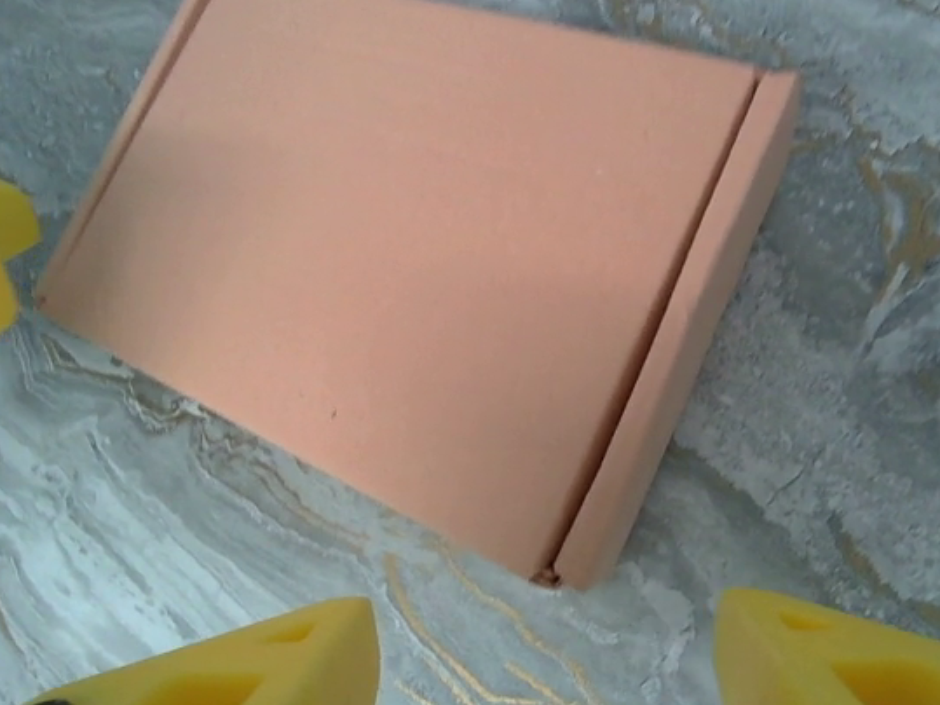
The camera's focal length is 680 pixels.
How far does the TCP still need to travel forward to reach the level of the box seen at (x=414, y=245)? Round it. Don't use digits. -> Seven centimetres.
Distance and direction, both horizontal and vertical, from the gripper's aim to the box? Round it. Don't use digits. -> Three centimetres left and three centimetres up.
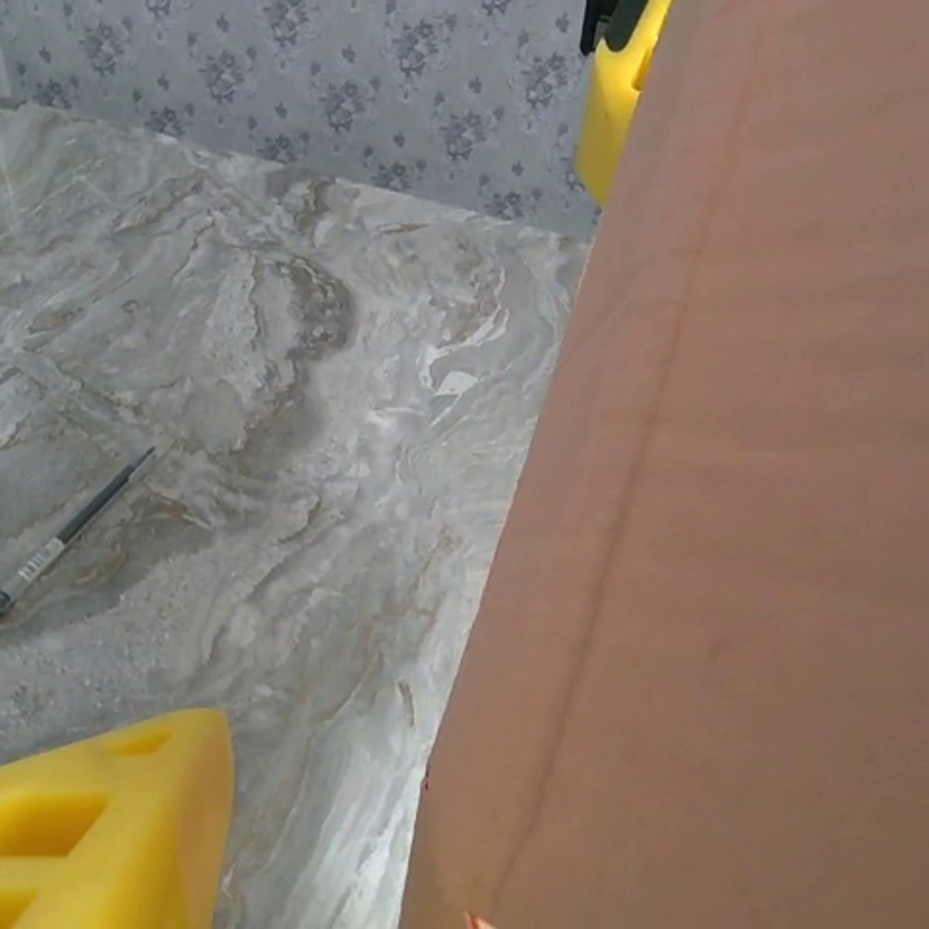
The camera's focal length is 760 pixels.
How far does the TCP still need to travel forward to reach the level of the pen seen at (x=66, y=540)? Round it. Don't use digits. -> Twenty-eight centimetres.
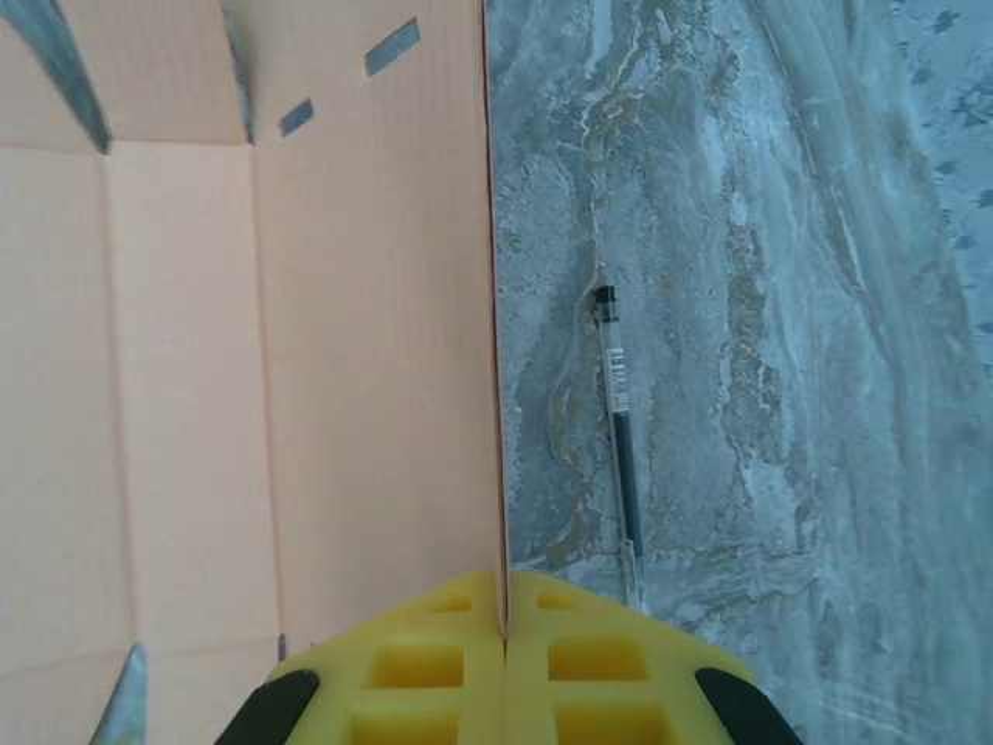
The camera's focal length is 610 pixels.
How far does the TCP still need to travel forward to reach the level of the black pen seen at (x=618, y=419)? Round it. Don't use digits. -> Fifteen centimetres.
